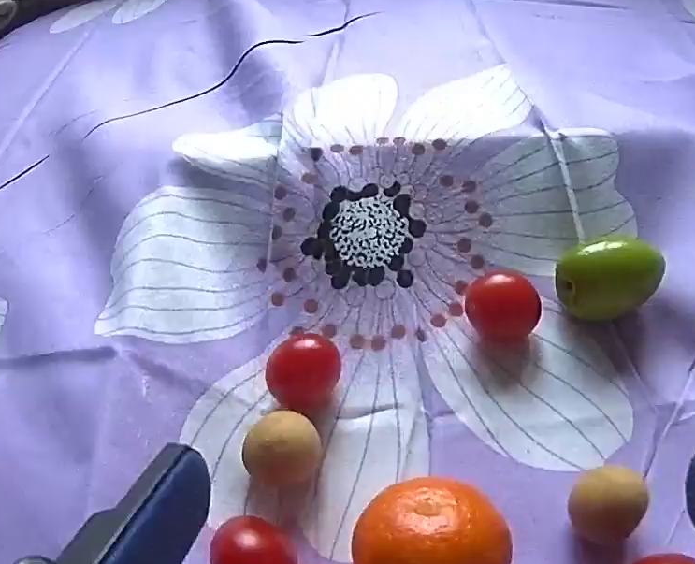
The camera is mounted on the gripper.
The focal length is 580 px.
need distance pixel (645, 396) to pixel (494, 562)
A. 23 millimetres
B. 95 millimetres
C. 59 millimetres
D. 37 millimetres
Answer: B.
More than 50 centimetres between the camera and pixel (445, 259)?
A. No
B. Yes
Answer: A.
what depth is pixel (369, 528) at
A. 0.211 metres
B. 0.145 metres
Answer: B.
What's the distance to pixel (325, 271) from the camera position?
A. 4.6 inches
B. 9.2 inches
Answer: B.
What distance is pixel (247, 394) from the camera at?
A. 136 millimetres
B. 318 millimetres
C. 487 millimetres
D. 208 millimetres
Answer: D.
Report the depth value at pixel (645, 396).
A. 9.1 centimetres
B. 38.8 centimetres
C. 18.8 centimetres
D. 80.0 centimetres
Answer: C.
